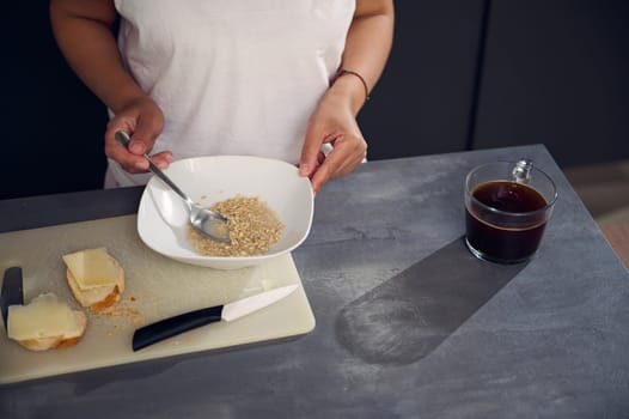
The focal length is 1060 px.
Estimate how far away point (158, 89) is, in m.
1.282
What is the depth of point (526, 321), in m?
1.056
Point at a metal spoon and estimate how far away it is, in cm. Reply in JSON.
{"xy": [196, 212], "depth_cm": 114.7}
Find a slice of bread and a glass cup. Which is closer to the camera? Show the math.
Slice of bread: pixel (46, 323), depth ≈ 101.4 cm
Glass cup: pixel (507, 210), depth ≈ 112.3 cm
Comparison: 101.4 < 112.3
Closer: slice of bread
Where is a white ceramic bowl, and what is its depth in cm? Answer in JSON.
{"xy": [221, 188], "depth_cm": 119.0}
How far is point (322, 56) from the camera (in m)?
1.280
